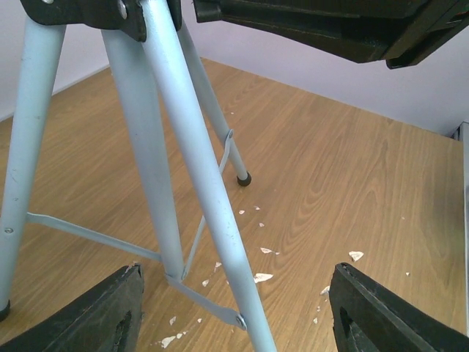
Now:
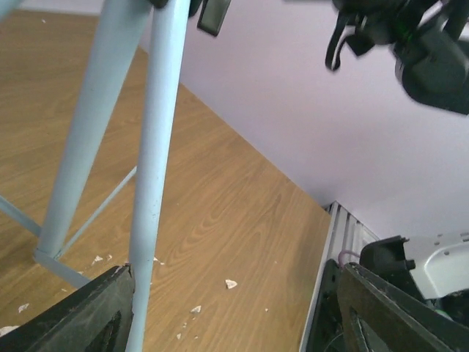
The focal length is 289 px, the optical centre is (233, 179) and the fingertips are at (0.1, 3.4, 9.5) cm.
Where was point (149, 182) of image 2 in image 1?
[213, 209]
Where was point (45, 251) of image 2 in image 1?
[171, 275]
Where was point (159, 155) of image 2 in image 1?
[208, 181]
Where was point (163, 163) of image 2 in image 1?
[218, 185]
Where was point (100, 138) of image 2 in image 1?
[168, 171]
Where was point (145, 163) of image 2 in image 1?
[200, 193]
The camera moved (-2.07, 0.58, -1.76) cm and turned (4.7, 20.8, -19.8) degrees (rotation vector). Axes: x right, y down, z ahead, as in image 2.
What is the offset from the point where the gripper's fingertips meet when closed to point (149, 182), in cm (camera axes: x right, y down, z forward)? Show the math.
In image 1: (213, 209)
Lens distortion: small
Without the rotation = (213, 209) rotated by (-4.7, -20.8, 19.8) degrees = (86, 208)
Parallax in x = 86 − 149 = -63 px
Pixels from centre = 86 − 233 = -147 px
Depth = (focal length × move right − pixels from centre × move ahead) / parallax = (289 × (-2.07) − (-147) × (-1.76)) / (-63) = (-598.23 − 258.72) / (-63) = -856.95 / (-63) = 13.6 cm
Right of the camera = (x − centre x) × depth / focal length = (149 − 233) × 13.6 / 289 = -4.0 cm
Down from the camera = (y − centre y) × depth / focal length = (182 − 179) × 13.6 / 289 = 0.1 cm
Offset = (right, down, depth) − fingertips = (-4.0, 0.1, 13.6) − (0.1, 3.4, 9.5) = (-4.1, -3.3, 4.1) cm
Is that point where the fingertips would close? no
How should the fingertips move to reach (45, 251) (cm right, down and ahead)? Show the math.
In image 1: (171, 275)
Lens distortion: small
Without the rotation = (171, 275) rotated by (-4.7, -20.8, 19.8) degrees = (1, 269)
Parallax in x = 1 − 45 = -44 px
Pixels from centre = 1 − 233 = -232 px
Depth = (focal length × move right − pixels from centre × move ahead) / parallax = (289 × (-2.07) − (-232) × (-1.76)) / (-44) = (-598.23 − 408.32) / (-44) = -1006.55 / (-44) = 22.9 cm
Right of the camera ≈ -15.1 cm
Down from the camera ≈ 5.8 cm
Offset = (right, down, depth) − fingertips = (-15.1, 5.8, 22.9) − (0.1, 3.4, 9.5) = (-15.2, 2.4, 13.4) cm
Is that point where the fingertips would close? no
